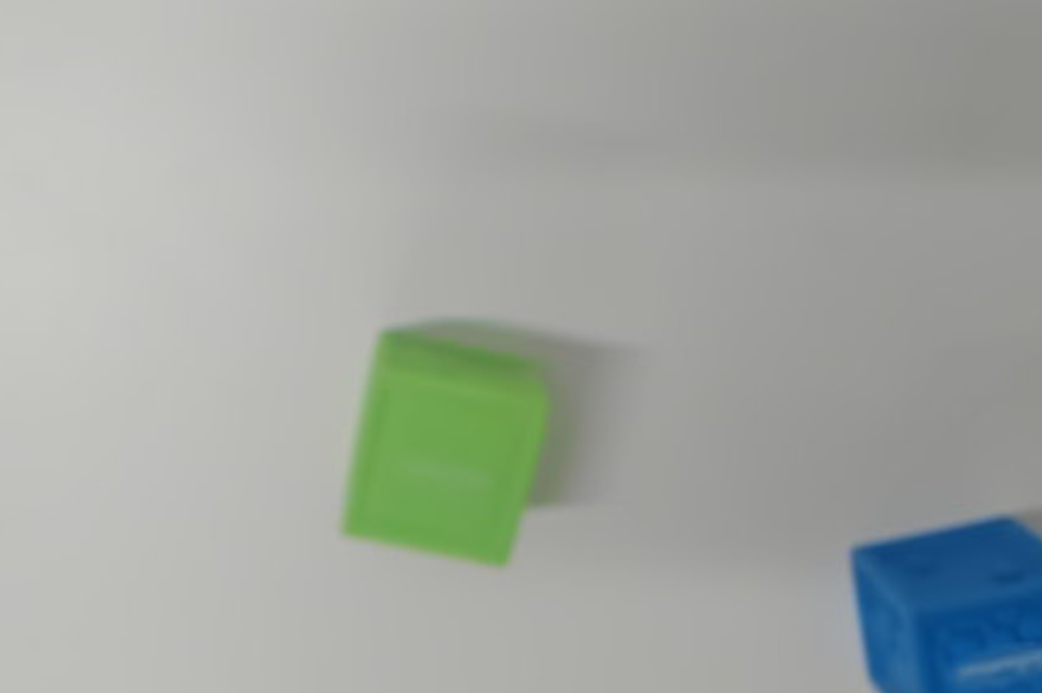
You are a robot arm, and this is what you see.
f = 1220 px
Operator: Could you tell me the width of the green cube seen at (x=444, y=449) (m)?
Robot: 0.056 m.
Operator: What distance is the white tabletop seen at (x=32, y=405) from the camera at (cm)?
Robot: 42.5 cm.
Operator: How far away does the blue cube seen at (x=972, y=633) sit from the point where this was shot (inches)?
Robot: 15.1 in.
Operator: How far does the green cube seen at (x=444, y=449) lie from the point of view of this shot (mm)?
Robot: 371 mm.
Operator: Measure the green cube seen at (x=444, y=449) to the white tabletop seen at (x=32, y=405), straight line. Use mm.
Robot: 151 mm.
